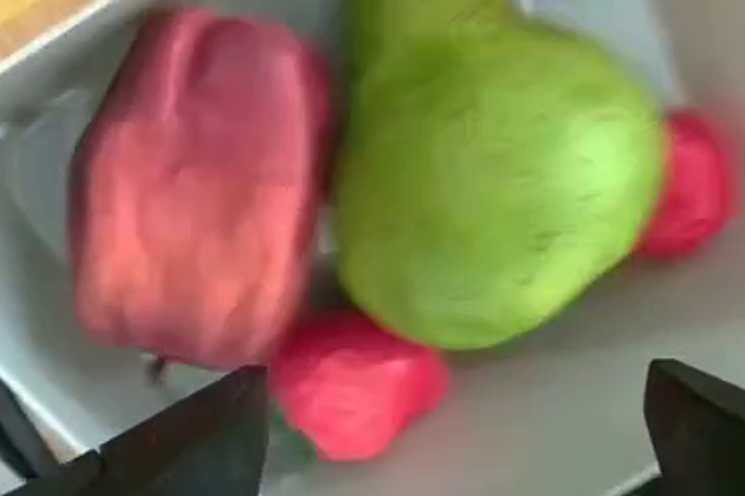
tool tip to the green pear at (488,150) (cm)	4.9
the red pepper at (191,191) along-axis offset from the fingertips (cm)	3.1
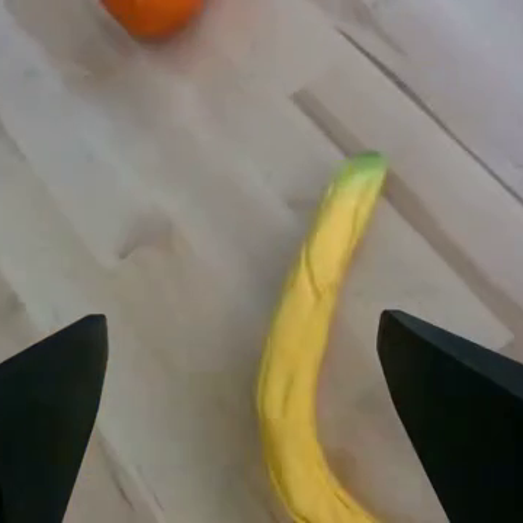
tool tip to the yellow banana at (313,349) (cm)	8.9
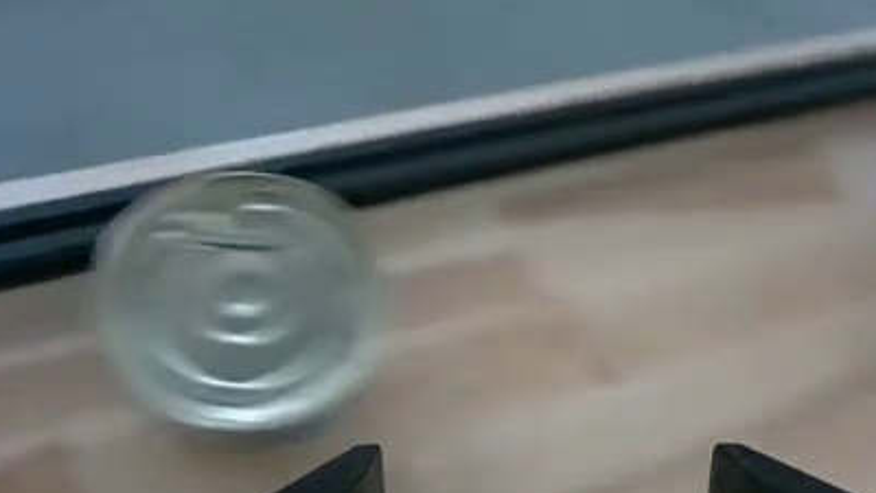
tool tip to the silver-topped can at (237,329) (cm)	13.9
